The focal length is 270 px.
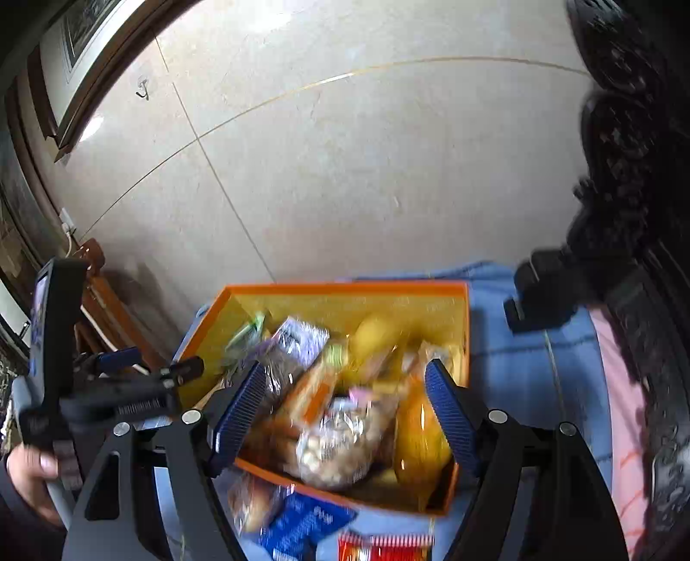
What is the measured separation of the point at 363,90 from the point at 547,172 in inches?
9.49

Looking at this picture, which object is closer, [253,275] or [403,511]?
[403,511]

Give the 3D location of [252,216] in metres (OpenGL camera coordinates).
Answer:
(-0.141, 0.113, -0.361)

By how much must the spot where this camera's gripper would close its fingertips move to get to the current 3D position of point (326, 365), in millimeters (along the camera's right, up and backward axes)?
(-24, -37, -136)

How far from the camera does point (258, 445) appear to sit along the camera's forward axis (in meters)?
0.224

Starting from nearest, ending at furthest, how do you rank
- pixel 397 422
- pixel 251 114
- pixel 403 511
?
pixel 403 511 < pixel 397 422 < pixel 251 114

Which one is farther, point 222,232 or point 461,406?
point 222,232

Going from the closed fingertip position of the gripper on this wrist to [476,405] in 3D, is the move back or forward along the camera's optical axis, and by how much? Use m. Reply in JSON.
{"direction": "back", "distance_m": 0.050}

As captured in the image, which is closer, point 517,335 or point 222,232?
point 517,335

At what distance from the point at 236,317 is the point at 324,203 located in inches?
8.60

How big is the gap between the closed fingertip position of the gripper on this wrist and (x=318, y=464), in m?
0.107

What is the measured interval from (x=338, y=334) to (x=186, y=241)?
32.6 cm

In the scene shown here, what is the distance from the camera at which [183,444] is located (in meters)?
0.056

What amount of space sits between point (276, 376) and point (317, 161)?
25.0 centimetres

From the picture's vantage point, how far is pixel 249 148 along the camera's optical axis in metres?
0.284

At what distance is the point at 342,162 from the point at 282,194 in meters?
0.093

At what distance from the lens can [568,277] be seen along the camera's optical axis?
22.9 cm

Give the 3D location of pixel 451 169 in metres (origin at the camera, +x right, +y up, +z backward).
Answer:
(0.120, 0.145, -0.269)

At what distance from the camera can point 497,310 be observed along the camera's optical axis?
340 mm

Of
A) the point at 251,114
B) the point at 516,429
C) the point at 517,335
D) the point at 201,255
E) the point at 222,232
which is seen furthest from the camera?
the point at 201,255

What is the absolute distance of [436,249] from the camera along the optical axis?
0.350 meters

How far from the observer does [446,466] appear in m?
0.157

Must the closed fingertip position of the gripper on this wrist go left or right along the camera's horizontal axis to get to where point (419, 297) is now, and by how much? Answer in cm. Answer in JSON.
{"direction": "right", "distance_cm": 7.5}

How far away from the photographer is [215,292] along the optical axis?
0.504 meters

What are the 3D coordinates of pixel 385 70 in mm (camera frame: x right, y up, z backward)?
(38, 231, -200)

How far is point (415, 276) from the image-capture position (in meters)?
0.384

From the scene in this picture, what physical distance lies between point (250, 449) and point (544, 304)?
371 millimetres
